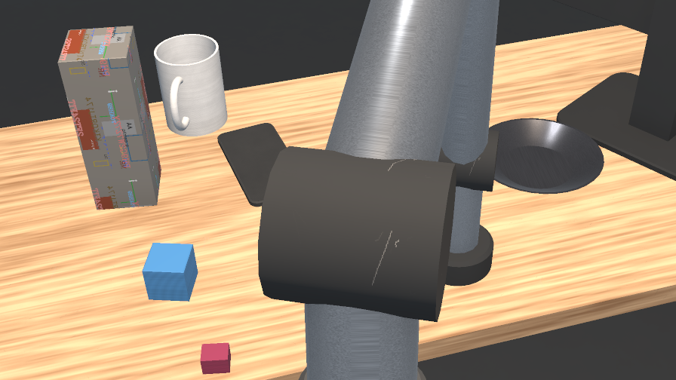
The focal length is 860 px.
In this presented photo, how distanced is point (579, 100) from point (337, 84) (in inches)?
12.98

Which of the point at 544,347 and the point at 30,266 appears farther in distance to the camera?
the point at 544,347

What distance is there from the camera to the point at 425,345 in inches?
33.19

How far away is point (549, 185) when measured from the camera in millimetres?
1016

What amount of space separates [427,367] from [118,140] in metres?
1.177

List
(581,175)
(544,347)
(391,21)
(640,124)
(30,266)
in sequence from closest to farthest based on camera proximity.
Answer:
(391,21) < (30,266) < (581,175) < (640,124) < (544,347)

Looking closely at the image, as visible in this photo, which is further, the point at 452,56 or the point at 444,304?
the point at 444,304

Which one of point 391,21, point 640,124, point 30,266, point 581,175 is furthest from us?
point 640,124

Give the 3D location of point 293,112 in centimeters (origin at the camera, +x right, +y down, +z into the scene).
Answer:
(-5.9, -10.4, 116.1)

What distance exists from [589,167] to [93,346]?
59.4 centimetres

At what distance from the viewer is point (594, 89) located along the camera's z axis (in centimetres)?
116.6

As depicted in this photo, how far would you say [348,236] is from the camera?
0.297 meters

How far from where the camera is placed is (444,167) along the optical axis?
12.20 inches

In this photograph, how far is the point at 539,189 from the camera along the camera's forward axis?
1.006 m

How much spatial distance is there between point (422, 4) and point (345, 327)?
142 millimetres

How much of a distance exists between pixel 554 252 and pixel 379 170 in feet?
2.184

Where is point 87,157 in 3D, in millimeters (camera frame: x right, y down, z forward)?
(-280, -36, 964)

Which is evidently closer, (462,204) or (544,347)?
(462,204)

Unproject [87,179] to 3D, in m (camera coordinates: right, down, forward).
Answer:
(-0.308, -0.013, 1.059)

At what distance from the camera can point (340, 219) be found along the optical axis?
0.977 ft

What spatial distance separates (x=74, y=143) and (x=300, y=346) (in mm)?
466

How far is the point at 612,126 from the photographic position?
1.097 metres

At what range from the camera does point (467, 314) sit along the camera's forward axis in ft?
2.836
